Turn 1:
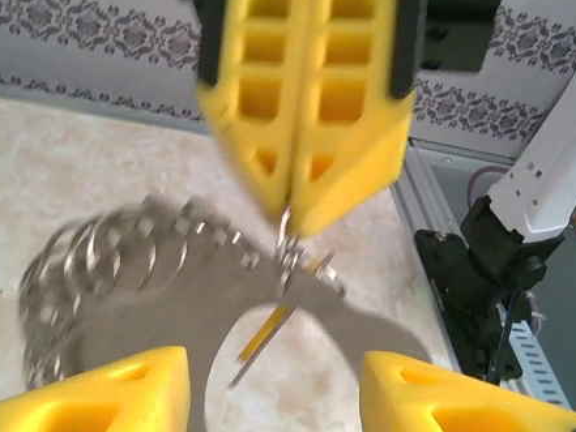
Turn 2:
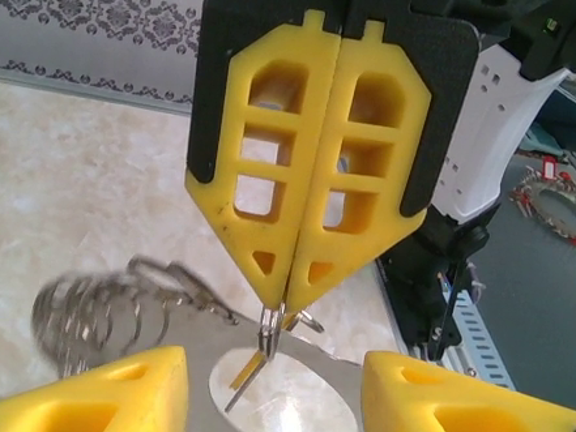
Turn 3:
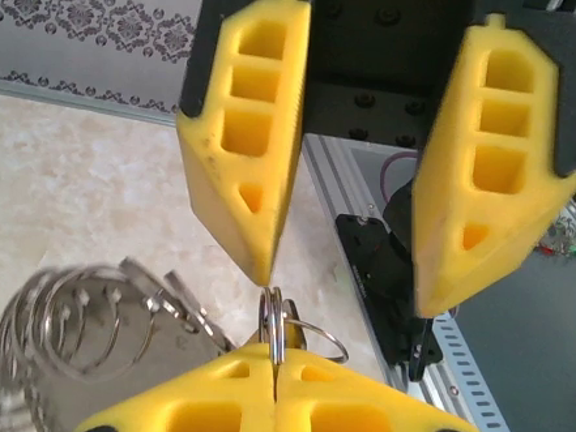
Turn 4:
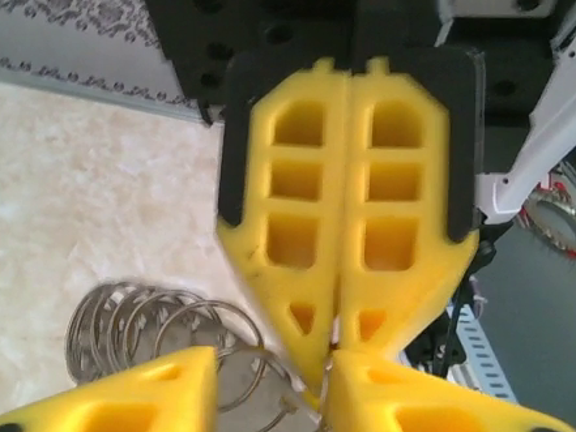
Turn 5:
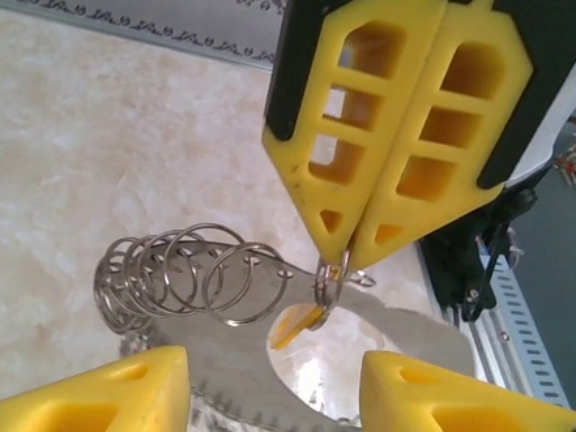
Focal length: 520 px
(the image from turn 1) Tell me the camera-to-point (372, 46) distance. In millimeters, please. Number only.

113

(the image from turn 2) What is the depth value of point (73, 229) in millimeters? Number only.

494

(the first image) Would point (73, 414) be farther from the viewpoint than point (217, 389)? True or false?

False.

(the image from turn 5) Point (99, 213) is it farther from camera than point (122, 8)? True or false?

False.

